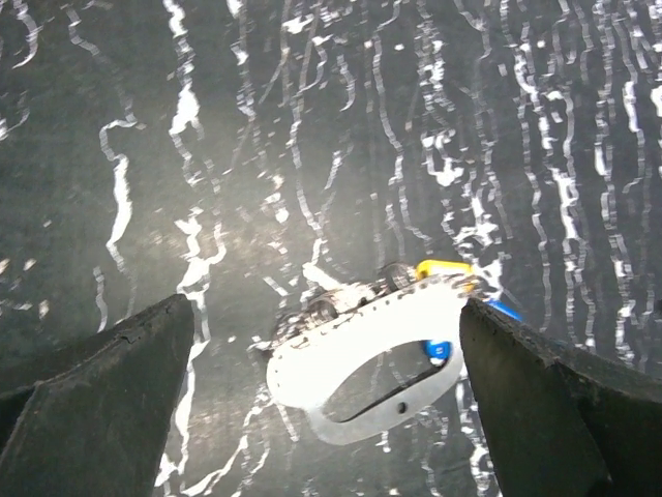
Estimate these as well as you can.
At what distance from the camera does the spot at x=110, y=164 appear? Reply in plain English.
It's 24.7 cm away.
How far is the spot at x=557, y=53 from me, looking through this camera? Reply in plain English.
Estimated at 40.8 cm.
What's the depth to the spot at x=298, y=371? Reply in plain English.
Maybe 27.7 cm.
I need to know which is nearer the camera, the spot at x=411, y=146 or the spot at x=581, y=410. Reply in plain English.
That's the spot at x=581, y=410.
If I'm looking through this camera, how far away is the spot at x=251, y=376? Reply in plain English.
Roughly 26.6 cm.
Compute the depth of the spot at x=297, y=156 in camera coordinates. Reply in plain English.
Depth: 29.3 cm.
